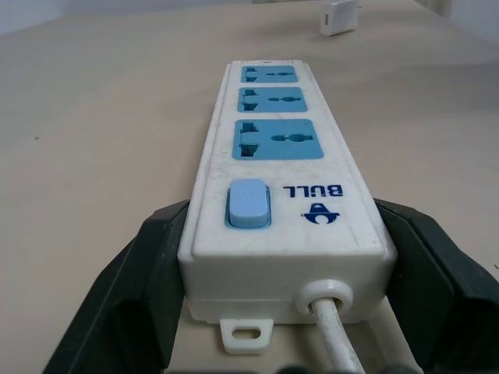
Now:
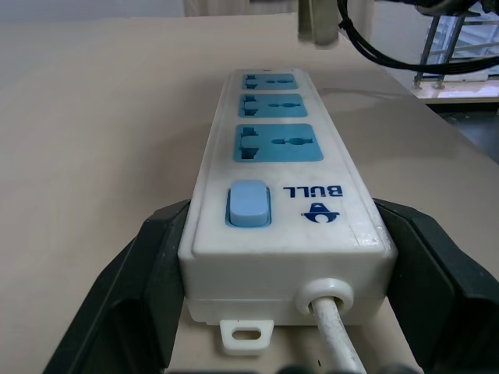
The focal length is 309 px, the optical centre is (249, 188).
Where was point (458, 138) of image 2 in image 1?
out of view
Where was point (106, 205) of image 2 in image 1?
hidden
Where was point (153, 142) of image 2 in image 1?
hidden
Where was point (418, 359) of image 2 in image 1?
on the gripper
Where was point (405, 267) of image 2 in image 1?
on the gripper
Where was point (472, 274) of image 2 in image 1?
on the gripper
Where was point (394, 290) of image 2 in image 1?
on the gripper
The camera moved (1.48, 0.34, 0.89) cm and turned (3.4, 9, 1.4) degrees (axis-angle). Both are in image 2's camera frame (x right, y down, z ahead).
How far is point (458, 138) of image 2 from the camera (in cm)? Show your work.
In image 1: out of view, so can't triangulate
Estimated depth ≈ 19.8 cm
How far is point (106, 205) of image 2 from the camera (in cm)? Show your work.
In image 1: hidden, so can't triangulate
Estimated depth ≈ 14.8 cm
